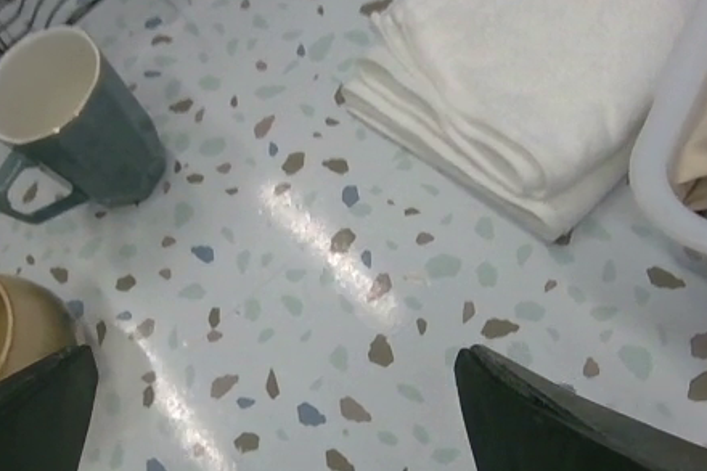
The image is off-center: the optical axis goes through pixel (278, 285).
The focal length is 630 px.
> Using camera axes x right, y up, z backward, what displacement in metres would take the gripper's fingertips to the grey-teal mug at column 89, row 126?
[-0.111, 0.112, -0.226]
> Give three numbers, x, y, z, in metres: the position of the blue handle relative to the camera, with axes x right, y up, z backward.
[-0.160, 0.074, -0.385]
